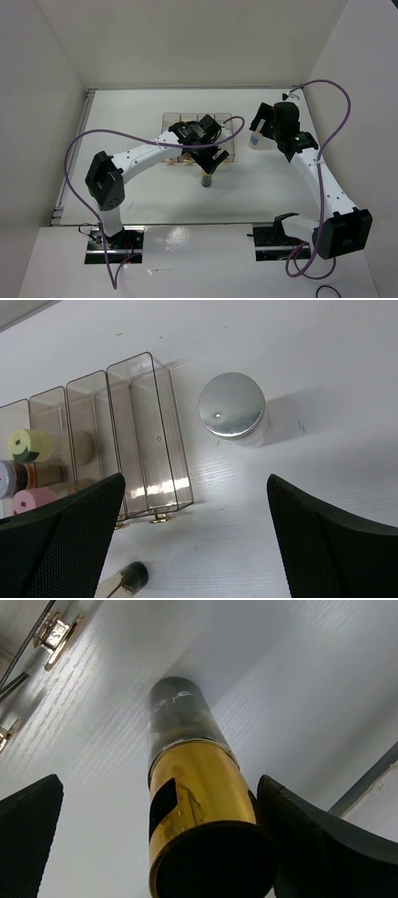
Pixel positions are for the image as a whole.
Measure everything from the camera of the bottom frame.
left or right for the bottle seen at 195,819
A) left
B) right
B
